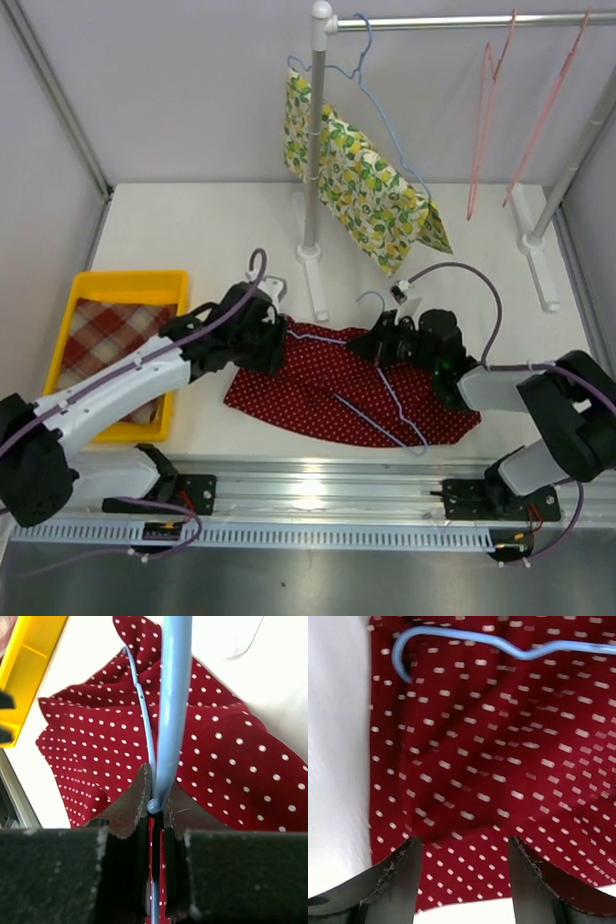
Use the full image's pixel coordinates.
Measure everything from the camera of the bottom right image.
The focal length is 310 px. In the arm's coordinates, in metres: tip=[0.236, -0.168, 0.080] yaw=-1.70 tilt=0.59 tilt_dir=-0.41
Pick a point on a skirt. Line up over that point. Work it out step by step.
Skirt: pixel (543, 766)
Where the gripper would land: (449, 808)
Error right in the image ≈ 0.059 m
Error up in the image ≈ 0.027 m
Image right, in the arm's axes = (cos(yaw), sin(yaw)) = (cos(-1.70), sin(-1.70)) = (-0.129, -0.992)
Image up, in the arm's axes = (-sin(yaw), cos(yaw)) = (0.992, -0.129)
Move = error right × image right + error up × image up = 0.059 × (-0.129, -0.992) + 0.027 × (0.992, -0.129) = (0.019, -0.062) m
New position = tip + move = (0.236, -0.168) + (0.019, -0.062) = (0.255, -0.230) m
Length of the move = √(0.019² + (-0.062)²) = 0.065 m
Lined up before the move (within 0.02 m)? 0.065 ≥ 0.02, so no
